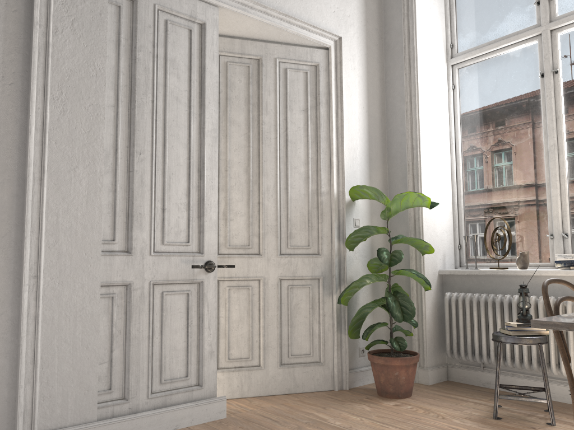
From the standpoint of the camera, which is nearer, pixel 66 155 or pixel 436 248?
pixel 66 155

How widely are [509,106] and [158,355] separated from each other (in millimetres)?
3436

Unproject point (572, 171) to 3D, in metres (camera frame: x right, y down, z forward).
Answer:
(2.19, -0.37, 3.81)

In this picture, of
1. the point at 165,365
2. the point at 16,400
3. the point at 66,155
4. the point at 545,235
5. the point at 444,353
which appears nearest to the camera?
the point at 16,400

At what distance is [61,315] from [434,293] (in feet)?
9.61

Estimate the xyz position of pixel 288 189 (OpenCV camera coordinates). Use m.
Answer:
(0.02, -0.24, 3.99)

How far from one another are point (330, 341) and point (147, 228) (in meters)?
1.76

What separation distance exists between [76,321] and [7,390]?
452 millimetres

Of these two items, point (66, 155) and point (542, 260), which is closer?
point (66, 155)

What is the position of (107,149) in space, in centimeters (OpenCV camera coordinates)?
(-107, -42, 295)

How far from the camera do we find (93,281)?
2803 mm

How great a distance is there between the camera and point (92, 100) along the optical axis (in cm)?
288

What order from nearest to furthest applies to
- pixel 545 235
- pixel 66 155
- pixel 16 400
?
pixel 16 400 < pixel 66 155 < pixel 545 235

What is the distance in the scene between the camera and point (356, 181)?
427cm

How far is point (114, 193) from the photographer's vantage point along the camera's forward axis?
296 cm

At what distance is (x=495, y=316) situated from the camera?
12.6 feet

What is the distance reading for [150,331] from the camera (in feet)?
9.87

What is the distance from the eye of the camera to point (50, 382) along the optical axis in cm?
262

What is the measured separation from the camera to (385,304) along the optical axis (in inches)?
155

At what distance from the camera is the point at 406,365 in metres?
3.65

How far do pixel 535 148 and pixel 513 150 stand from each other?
7.1 inches

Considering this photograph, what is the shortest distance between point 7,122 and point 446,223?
11.4 feet

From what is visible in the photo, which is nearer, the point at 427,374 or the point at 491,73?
the point at 427,374
